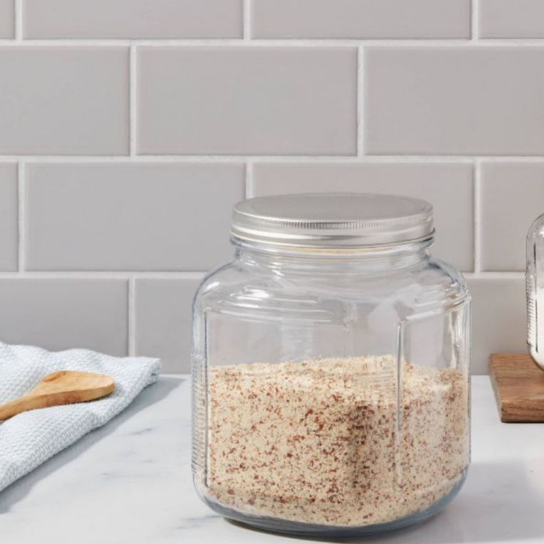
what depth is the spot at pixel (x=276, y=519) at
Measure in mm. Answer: 906 mm
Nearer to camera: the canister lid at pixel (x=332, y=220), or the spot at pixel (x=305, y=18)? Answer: The canister lid at pixel (x=332, y=220)
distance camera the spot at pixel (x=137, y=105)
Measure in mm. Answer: 1294 mm
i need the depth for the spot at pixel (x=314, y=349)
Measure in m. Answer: 0.910 m
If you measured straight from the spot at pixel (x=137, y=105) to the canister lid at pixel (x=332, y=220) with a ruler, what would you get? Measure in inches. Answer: 17.9 in
